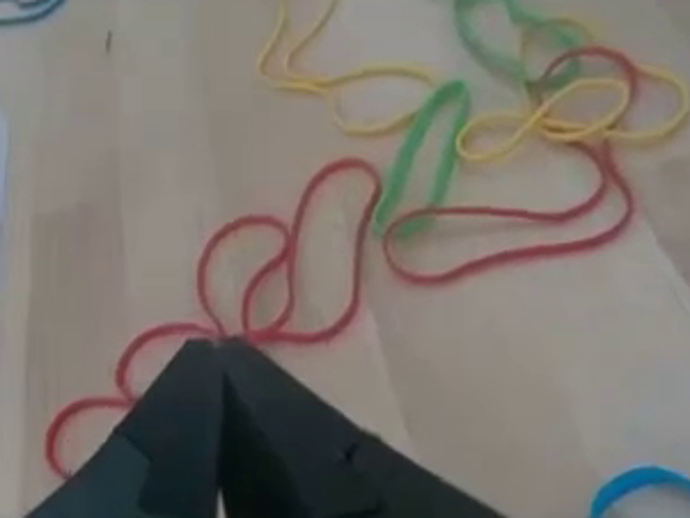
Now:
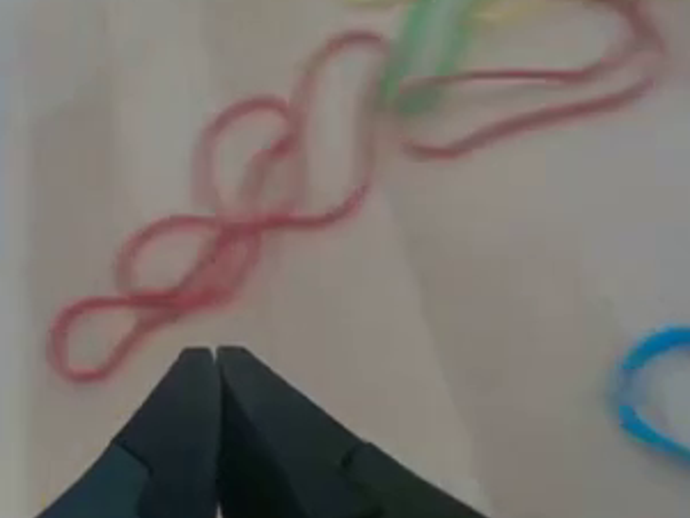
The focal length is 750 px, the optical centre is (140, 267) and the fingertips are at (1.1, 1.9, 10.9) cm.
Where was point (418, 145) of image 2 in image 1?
[408, 271]
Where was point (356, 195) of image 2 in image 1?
[348, 316]
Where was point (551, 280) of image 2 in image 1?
[529, 411]
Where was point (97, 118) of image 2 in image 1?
[101, 224]
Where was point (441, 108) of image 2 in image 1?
[430, 238]
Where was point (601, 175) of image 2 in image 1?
[576, 313]
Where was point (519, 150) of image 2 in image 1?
[501, 283]
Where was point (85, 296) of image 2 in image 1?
[84, 397]
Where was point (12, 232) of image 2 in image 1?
[13, 330]
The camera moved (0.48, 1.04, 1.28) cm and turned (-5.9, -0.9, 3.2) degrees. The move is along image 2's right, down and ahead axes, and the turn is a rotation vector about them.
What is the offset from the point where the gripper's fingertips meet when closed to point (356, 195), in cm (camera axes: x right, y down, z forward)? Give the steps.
Match in image 1: (348, 316)
Lens distortion: small
Without the rotation = (348, 316) rotated by (5.9, 0.9, -3.2) degrees = (361, 227)
Disparity in y = 227 - 195 = 32 px
Pixels from centre = 227 - 267 = -40 px
Depth = (focal length × move down - pixels from centre × move ahead) / disparity = (750 × 1.04 - (-40) × 1.28) / 32 = (780 - (-51.2)) / 32 = 831.2 / 32 = 26.0 cm
Right of the camera = (x - centre x) × depth / focal length = (356 - 140) × 26.0 / 750 = 7.5 cm
Down from the camera = (y - centre y) × depth / focal length = (195 - 267) × 26.0 / 750 = -2.5 cm
From the fingertips = (right, down, depth) - fingertips = (7.5, -2.5, 26.0) - (1.1, 1.9, 10.9) = (6.4, -4.4, 15.1) cm
Would the fingertips close on that exact spot? no
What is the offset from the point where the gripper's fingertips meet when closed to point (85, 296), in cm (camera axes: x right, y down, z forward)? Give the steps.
Match in image 1: (84, 397)
Lens distortion: small
Without the rotation = (84, 397) rotated by (5.9, 0.9, -3.2) degrees = (102, 321)
Disparity in y = 321 - 296 = 25 px
Pixels from centre = 321 - 267 = 54 px
Depth = (focal length × move down - pixels from centre × move ahead) / disparity = (750 × 1.04 - 54 × 1.28) / 25 = (780 - 69.12) / 25 = 710.88 / 25 = 28.4 cm
Right of the camera = (x - centre x) × depth / focal length = (85 - 140) × 28.4 / 750 = -2.1 cm
Down from the camera = (y - centre y) × depth / focal length = (296 - 267) × 28.4 / 750 = 1.1 cm
From the fingertips = (right, down, depth) - fingertips = (-2.1, 1.1, 28.4) - (1.1, 1.9, 10.9) = (-3.2, -0.8, 17.5) cm
Would the fingertips close on that exact spot? no
